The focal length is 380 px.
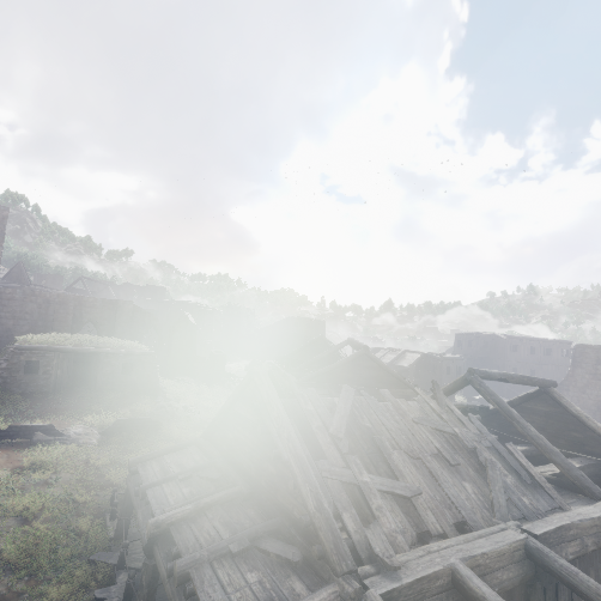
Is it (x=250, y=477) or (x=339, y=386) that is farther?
(x=339, y=386)

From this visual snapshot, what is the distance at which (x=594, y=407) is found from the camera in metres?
32.2

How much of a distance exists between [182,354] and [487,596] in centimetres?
3322

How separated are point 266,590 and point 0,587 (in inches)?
327

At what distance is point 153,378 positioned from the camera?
26.6 metres

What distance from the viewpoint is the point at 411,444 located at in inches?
420

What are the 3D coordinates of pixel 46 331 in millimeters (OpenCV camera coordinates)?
(-20320, 2519, 29654)

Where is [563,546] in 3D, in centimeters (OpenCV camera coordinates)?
(618, 584, 929)

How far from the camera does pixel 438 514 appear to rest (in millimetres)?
8887

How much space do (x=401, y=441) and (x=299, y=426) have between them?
297 centimetres

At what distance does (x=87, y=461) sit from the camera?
56.1ft

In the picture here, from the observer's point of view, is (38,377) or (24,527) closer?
(24,527)

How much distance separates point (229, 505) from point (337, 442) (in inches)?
125

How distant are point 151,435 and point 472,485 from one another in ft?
54.8

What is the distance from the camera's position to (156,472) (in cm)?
1192

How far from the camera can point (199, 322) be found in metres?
64.1

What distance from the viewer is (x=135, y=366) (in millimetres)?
25989

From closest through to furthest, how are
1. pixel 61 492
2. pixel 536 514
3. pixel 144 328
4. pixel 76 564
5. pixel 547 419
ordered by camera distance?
pixel 536 514, pixel 76 564, pixel 61 492, pixel 547 419, pixel 144 328

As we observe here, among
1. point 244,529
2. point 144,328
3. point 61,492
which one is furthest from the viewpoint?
point 144,328

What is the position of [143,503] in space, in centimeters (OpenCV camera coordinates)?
(-451, 581, 1069)

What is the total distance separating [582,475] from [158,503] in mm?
12390

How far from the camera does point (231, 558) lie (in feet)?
25.2

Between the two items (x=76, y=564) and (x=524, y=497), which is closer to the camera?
(x=524, y=497)
